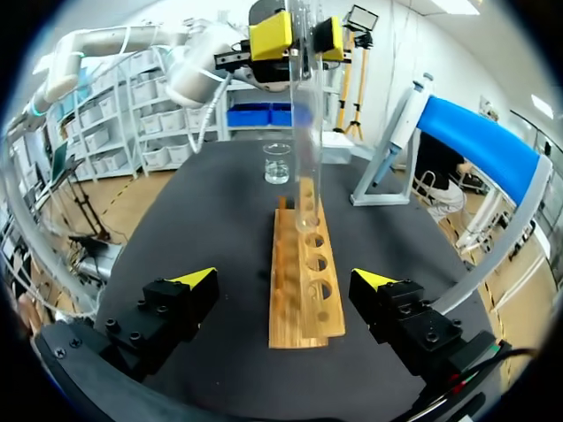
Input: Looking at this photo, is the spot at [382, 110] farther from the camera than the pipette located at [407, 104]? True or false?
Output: true
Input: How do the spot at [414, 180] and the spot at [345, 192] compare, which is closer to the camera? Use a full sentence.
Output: Comparing the spot at [414, 180] with the spot at [345, 192], the nearer to the camera is the spot at [345, 192].
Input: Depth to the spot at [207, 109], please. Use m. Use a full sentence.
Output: By my estimate, the spot at [207, 109] is 1.53 m from the camera.
